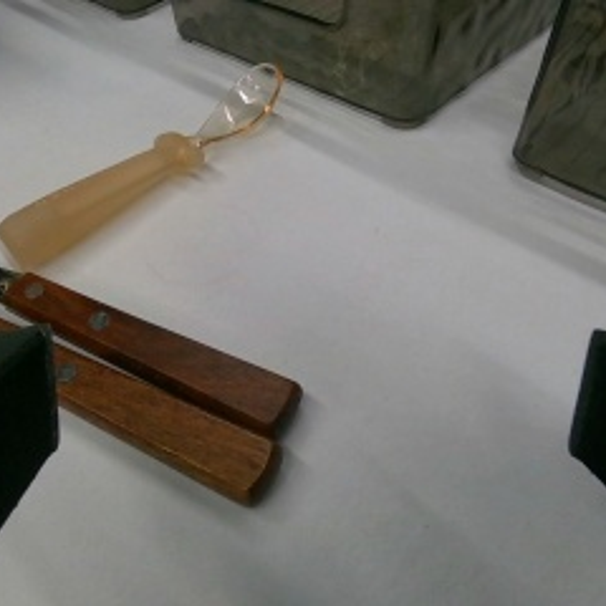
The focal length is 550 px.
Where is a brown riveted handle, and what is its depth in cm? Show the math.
Position in the image: (210, 448)
Edges: (146, 451), (170, 396)
Size in pixels = √((170 - 146)² + (451 - 396)²) = 60 px
Actual size ≈ 1.4 cm
Distance from the camera = focal length × actual size / size in pixels = 550 × 1.4 / 60 = 12.8 cm
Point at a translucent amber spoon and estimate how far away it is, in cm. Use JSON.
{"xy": [54, 220], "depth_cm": 18.4}
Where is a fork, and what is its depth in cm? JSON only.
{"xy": [251, 397], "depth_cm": 13.7}
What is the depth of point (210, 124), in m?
0.23
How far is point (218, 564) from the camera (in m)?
0.12
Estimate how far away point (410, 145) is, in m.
0.21
